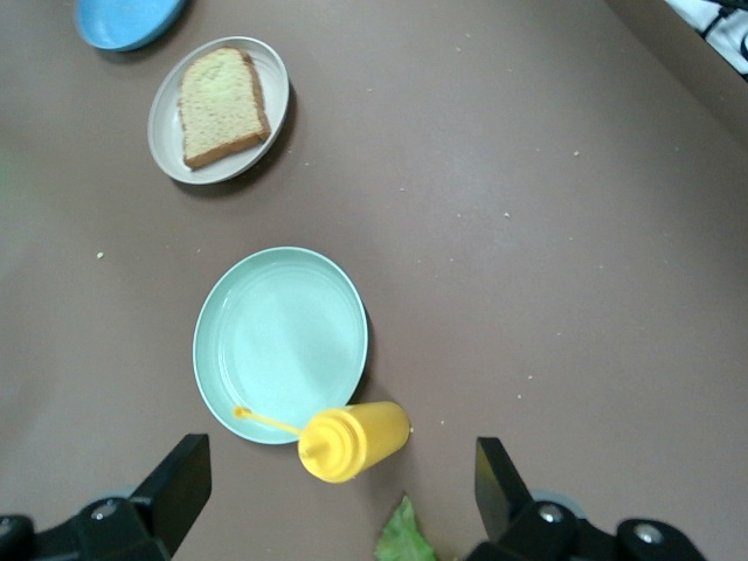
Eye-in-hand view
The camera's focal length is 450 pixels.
Question: Say the move that gets the fingers lined up with the leaf at (401, 542).
Answer: right: 3.4 cm / down: 19.7 cm

Question: Does the end effector need a leftward or rightward shift to align with the green plate at (282, 333)?
Answer: left

Question: From the fingertips, how far forward (along the gripper axis) is the green plate at (282, 333)?
Answer: 31.4 cm

